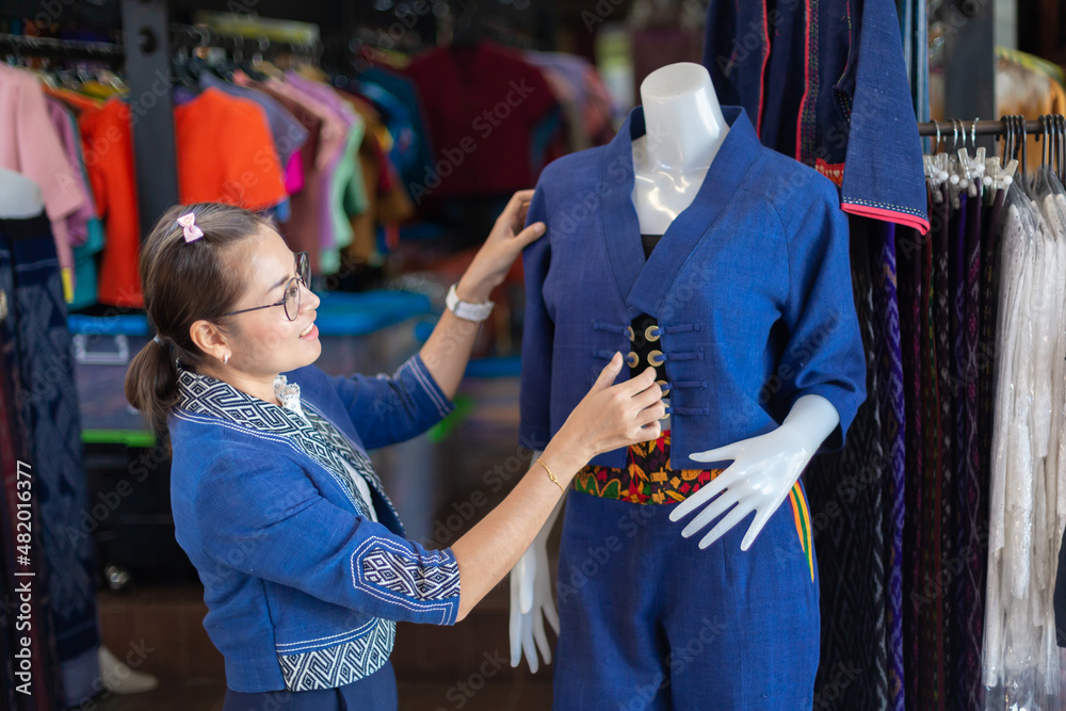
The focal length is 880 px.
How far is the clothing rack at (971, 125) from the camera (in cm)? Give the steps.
Edge pixels: (917, 128), (1043, 126)
True size ~ 23.3 cm
Size in pixels = sqrt((1043 - 917)**2 + (128 - 126)**2) = 126 px
Depth = focal length * true size / size in pixels = 880 * 23.3 / 126 = 162.7 cm
